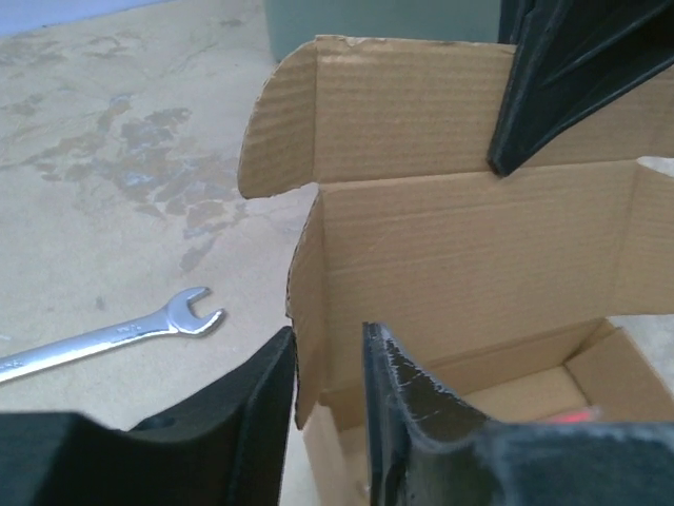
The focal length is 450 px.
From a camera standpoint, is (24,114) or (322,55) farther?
(24,114)

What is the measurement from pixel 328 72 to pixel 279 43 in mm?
317

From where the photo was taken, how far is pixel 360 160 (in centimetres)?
16.5

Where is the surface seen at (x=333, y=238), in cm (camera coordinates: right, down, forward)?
(-0.1, -0.5, 17.5)

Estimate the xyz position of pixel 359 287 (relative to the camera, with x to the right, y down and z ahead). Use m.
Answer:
(0.010, 0.014, 0.188)

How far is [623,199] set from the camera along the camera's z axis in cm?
21.8

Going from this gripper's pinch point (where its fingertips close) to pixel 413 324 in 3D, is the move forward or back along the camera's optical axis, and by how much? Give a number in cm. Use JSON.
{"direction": "forward", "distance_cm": 6.0}

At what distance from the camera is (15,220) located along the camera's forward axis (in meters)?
0.32

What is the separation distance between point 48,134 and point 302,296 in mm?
328

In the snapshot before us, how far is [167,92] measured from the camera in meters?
0.42

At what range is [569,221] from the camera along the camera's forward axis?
0.21 metres

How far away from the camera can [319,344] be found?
183 millimetres

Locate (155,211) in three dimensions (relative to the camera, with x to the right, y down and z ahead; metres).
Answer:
(-0.132, -0.030, 0.336)

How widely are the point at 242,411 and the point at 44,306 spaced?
0.26 meters

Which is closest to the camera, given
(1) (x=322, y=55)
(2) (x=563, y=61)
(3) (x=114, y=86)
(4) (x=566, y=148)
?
(1) (x=322, y=55)

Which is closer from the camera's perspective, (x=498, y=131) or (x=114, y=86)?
(x=498, y=131)

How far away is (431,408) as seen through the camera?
0.268ft

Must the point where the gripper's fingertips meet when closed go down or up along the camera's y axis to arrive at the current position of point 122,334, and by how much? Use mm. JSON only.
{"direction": "down", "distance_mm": 23}

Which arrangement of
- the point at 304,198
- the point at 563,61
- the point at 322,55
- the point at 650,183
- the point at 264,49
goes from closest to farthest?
the point at 322,55, the point at 563,61, the point at 650,183, the point at 304,198, the point at 264,49

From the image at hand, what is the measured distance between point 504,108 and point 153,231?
0.825ft

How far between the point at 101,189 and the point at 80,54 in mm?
184

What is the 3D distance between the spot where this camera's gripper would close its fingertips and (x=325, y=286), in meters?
0.03

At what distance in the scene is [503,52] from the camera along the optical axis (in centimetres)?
16.4

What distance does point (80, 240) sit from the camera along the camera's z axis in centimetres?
31.7

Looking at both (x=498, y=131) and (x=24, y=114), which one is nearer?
(x=498, y=131)

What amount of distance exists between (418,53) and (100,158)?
29.9 centimetres

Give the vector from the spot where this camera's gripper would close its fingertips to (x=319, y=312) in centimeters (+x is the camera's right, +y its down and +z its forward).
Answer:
(-0.6, -0.2, 3.0)
